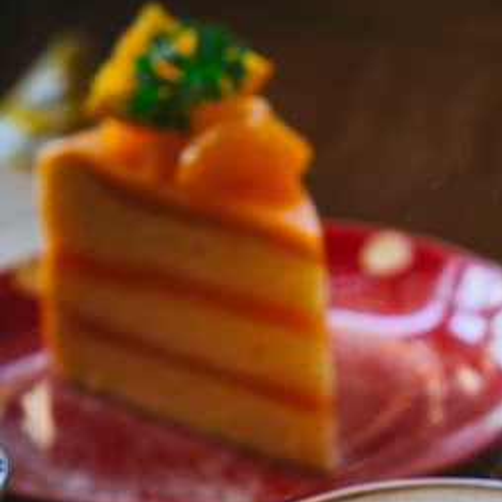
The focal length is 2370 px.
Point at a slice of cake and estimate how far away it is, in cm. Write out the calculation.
Location: (188, 248)
Edge pixels: (141, 14), (240, 445)
Size in pixels = √((240 − 141)² + (445 − 14)²) = 442 px
Real size ≈ 14.1 cm
Distance = focal length × real size ÷ size in pixels = 2370 × 14.1 ÷ 442 = 75.6 cm
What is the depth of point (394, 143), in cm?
101.5
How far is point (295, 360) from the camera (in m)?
0.750
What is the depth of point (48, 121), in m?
0.975
